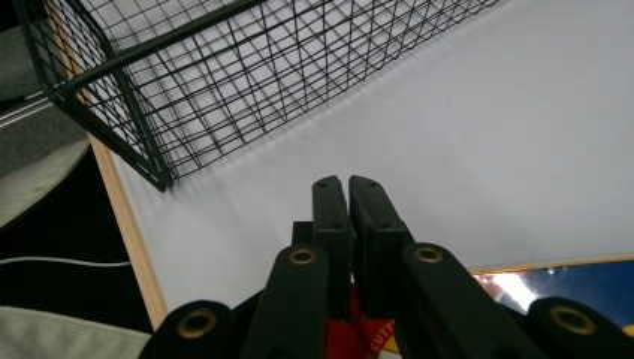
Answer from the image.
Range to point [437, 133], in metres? It's 0.180 metres away.
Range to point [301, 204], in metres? It's 0.168 metres away.
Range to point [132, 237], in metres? It's 0.167 metres away.
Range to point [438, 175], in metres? It's 0.170 metres away.
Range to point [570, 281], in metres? It's 0.141 metres away.
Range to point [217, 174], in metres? It's 0.177 metres away.
